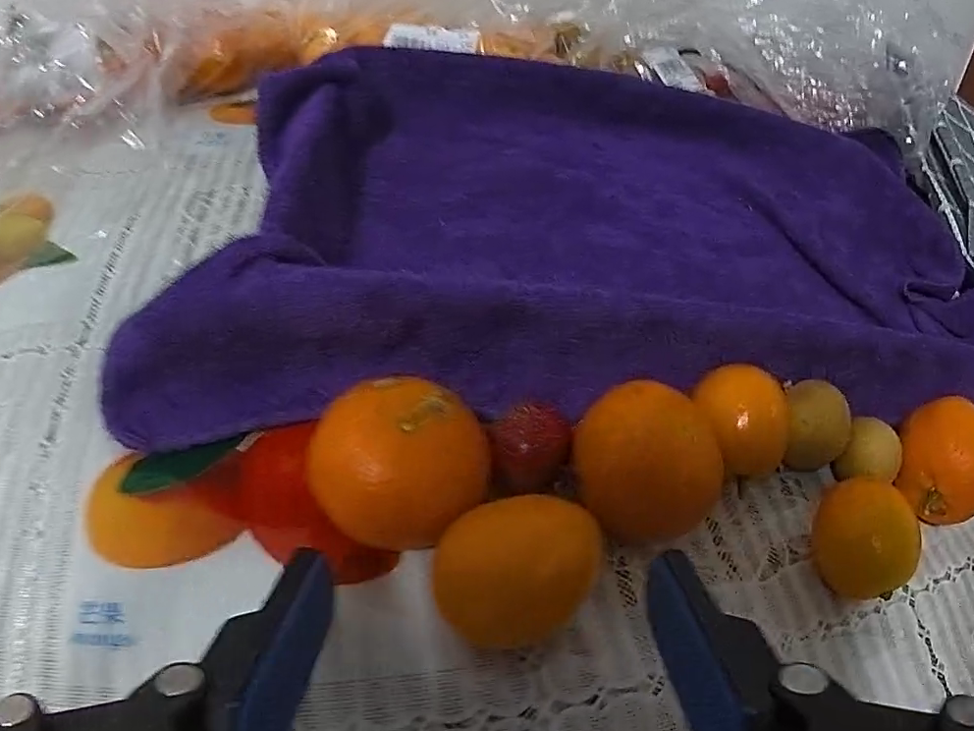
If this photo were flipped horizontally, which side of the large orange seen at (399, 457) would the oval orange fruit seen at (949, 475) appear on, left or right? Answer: Left.
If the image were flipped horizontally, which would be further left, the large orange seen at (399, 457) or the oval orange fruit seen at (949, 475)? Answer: The oval orange fruit.
